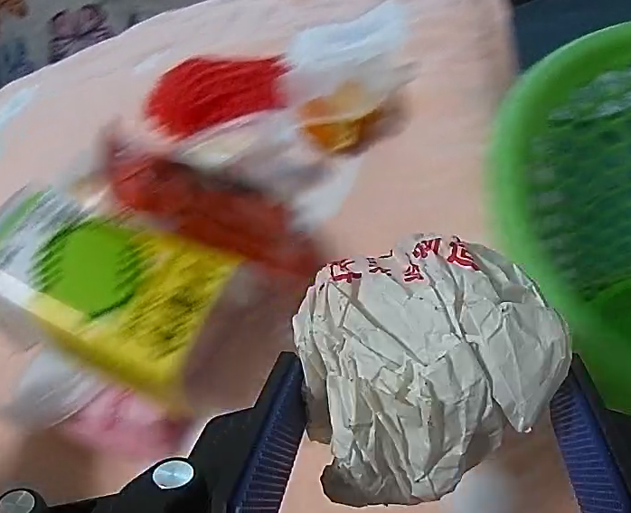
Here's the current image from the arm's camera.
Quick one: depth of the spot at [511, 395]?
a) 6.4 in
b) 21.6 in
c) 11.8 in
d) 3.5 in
d)
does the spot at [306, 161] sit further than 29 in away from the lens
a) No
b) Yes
a)
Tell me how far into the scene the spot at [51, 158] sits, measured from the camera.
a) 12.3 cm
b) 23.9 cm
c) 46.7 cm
c)
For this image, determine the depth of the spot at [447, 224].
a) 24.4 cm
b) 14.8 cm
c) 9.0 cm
a)
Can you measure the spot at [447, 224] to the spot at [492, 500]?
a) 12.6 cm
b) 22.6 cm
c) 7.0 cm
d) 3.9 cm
a)
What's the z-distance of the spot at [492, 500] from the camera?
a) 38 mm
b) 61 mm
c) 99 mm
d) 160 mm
d)
